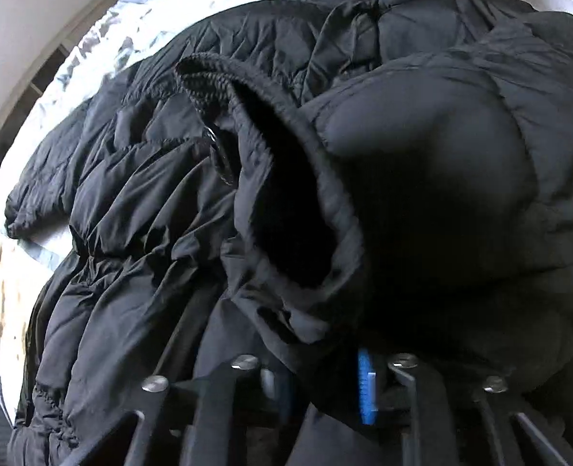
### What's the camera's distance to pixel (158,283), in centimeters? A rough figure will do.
17 centimeters

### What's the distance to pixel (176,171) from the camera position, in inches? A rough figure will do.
8 inches

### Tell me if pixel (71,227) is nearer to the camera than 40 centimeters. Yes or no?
yes

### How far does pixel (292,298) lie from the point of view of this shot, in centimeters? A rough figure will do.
8 centimeters

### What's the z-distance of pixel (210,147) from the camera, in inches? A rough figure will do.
7 inches

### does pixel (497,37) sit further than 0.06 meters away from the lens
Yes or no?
yes

